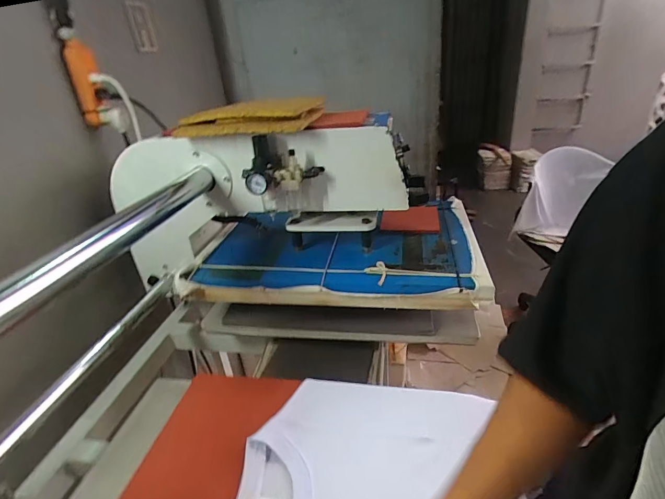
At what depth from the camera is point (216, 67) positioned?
5.402 ft

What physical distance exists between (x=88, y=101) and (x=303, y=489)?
3.016 feet

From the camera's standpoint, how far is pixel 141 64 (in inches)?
48.50

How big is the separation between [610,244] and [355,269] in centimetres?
46.4

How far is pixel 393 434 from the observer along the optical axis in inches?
20.69

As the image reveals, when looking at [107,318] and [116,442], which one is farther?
[107,318]

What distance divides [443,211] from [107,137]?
83.8 centimetres

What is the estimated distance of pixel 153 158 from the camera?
2.457 ft

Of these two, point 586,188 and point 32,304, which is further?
point 586,188

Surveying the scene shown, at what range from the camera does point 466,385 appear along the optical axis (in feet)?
5.339

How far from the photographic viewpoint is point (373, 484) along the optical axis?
0.482 metres

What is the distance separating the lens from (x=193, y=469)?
0.488 meters

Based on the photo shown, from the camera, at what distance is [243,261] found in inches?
34.59

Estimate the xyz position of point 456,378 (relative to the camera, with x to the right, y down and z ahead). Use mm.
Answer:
(564, 590, 1661)

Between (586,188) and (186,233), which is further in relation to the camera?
(586,188)

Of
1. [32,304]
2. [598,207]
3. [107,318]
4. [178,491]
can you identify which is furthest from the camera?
[107,318]

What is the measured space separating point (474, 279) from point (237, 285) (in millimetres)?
443

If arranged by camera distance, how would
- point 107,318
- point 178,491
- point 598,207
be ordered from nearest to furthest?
point 598,207, point 178,491, point 107,318

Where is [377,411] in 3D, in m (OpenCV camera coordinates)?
(0.069, 0.249, 0.558)

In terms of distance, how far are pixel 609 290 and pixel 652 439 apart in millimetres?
106

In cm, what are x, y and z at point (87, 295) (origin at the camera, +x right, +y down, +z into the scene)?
(-63.3, 11.9, 93.8)

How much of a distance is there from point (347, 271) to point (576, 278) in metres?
0.445

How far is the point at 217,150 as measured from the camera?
2.311ft
